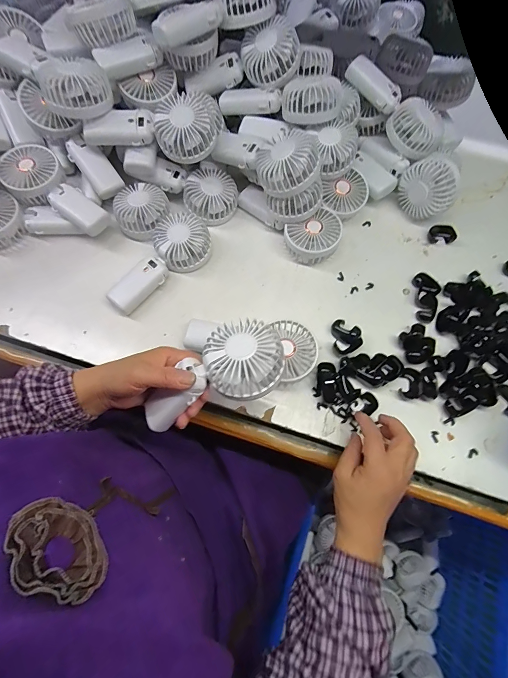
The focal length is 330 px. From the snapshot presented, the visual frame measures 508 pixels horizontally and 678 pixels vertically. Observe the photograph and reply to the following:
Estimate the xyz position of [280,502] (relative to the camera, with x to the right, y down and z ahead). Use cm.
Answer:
(4.4, 26.7, 53.7)

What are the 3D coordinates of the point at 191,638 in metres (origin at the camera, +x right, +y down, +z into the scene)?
(-0.050, 0.237, 0.261)

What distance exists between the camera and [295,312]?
1.640 ft

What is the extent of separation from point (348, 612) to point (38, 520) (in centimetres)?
28.8

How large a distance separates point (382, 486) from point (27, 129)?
76.5 centimetres

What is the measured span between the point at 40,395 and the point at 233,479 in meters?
0.338

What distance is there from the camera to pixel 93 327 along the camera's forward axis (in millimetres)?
491

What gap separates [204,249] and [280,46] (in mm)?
321

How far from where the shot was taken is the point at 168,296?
50.8 centimetres

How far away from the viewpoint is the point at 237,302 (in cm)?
50.7

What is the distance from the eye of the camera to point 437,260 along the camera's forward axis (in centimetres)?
53.9

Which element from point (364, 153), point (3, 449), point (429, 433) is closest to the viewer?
point (3, 449)

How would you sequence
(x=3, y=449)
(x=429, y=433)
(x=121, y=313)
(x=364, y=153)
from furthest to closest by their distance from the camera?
(x=364, y=153), (x=121, y=313), (x=429, y=433), (x=3, y=449)

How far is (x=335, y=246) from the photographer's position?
1.633 ft

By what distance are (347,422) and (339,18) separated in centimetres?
69.4

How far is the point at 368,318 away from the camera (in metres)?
0.497

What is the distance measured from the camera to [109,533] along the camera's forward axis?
0.918 feet

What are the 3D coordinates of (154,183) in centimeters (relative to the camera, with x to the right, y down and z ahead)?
(-16.0, -24.9, 52.8)

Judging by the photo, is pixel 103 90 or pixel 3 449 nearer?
pixel 3 449

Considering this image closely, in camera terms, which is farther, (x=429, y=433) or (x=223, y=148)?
(x=223, y=148)

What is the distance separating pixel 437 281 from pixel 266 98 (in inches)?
15.47

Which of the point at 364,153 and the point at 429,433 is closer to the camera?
the point at 429,433

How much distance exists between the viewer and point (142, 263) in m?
0.488
